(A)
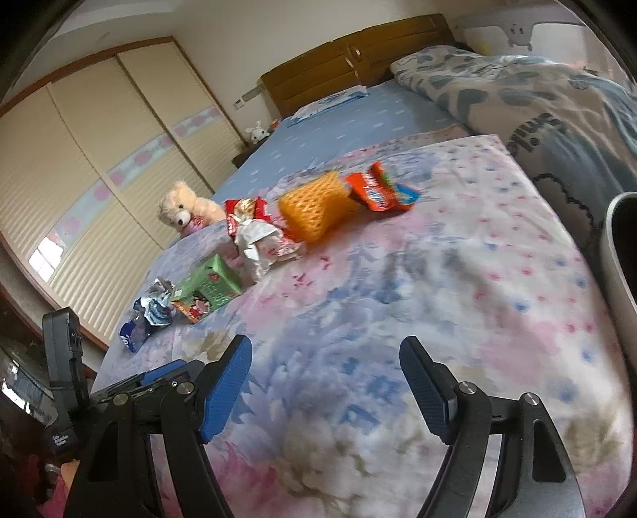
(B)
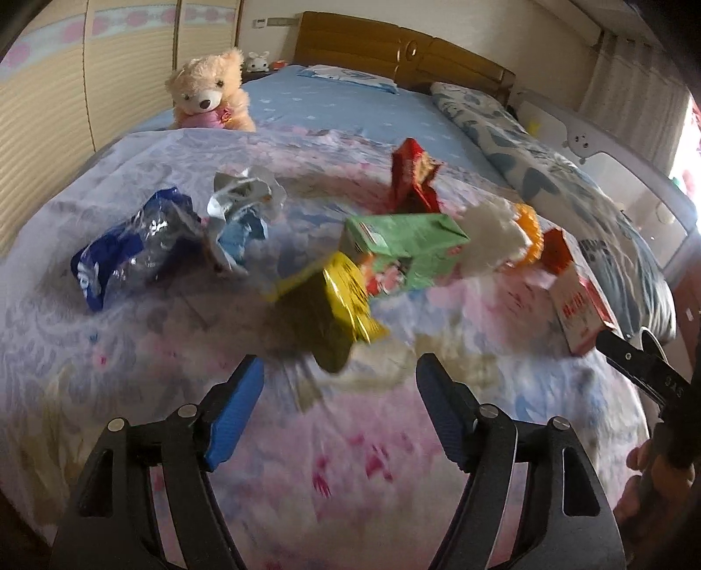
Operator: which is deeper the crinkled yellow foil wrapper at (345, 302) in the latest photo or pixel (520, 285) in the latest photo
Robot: pixel (520, 285) in the latest photo
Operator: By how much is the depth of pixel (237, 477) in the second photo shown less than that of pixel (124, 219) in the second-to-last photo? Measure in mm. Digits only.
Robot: 1116
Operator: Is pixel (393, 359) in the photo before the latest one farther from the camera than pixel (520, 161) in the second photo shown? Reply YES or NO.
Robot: NO.
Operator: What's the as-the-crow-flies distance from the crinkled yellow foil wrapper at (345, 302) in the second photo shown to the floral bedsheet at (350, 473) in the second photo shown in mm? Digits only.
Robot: 84
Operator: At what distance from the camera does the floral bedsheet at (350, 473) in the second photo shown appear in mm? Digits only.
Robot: 108
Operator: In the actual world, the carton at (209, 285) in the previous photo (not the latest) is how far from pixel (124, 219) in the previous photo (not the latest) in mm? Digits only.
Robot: 1512
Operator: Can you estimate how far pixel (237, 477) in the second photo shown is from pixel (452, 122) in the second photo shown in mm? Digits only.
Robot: 1538
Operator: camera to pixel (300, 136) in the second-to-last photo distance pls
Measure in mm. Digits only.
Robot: 1237
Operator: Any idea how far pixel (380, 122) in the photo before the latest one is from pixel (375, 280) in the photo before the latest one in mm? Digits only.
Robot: 840
